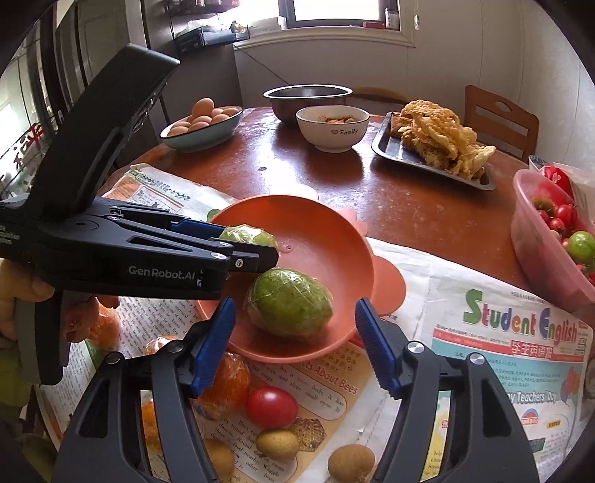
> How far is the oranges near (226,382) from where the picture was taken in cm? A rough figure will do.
around 10 cm
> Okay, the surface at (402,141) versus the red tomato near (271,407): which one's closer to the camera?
the red tomato near (271,407)
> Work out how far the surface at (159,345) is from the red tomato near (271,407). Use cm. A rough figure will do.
around 8 cm
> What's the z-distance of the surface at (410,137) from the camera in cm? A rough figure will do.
around 31 cm
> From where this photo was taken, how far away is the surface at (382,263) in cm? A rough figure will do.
around 16 cm
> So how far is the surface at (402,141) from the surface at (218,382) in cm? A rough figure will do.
around 41 cm
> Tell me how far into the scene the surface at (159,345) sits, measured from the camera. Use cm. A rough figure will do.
around 12 cm
